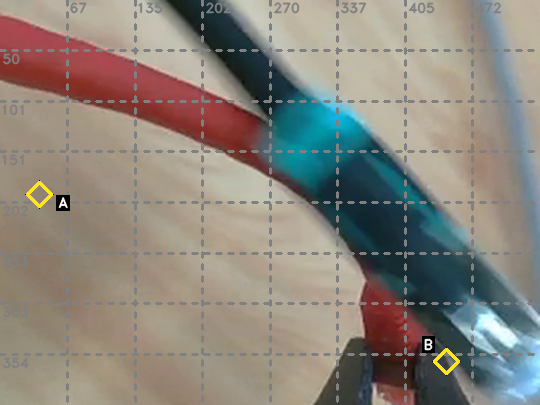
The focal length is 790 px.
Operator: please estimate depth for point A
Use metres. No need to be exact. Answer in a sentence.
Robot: From where the picture was taken, point A is about 0.21 metres away.
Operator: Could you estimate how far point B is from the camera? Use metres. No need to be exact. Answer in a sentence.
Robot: Looking through the camera, point B is about 0.13 metres away.
